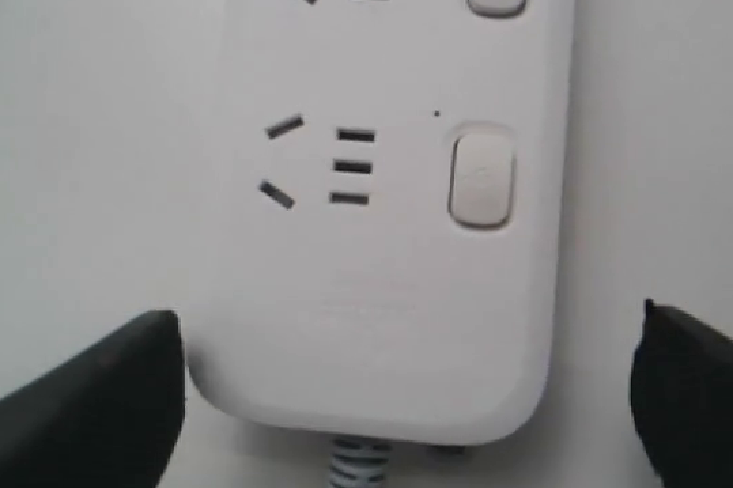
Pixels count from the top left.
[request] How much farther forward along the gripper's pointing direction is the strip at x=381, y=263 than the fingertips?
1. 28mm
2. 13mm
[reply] 2. 13mm
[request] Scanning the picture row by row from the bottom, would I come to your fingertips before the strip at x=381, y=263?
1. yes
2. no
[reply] 1. yes
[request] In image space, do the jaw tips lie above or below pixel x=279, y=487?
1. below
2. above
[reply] 2. above
